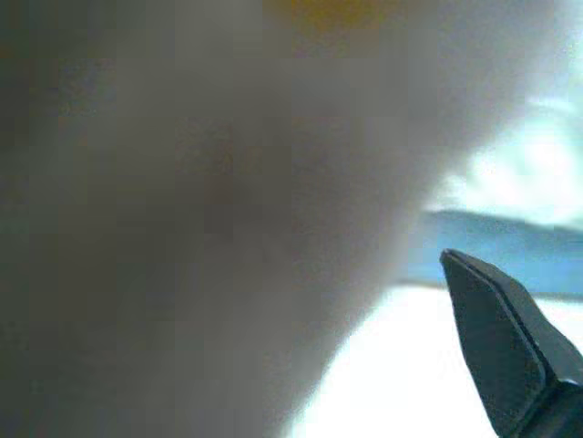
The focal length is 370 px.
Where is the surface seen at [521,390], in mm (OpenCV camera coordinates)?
(44, 33, 70)

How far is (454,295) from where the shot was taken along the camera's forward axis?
10.1 centimetres

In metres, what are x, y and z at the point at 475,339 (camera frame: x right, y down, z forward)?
(0.044, 0.030, 0.088)

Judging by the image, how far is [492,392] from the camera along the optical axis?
0.260ft

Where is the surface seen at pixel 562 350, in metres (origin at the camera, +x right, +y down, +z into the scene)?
(0.050, 0.025, 0.068)

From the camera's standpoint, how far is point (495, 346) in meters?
0.081

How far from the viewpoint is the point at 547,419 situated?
66mm

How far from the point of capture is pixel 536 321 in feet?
0.246

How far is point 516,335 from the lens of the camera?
0.077 meters

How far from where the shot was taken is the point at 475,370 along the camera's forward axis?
90 mm

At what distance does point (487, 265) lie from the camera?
0.094 metres

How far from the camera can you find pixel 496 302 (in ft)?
0.272
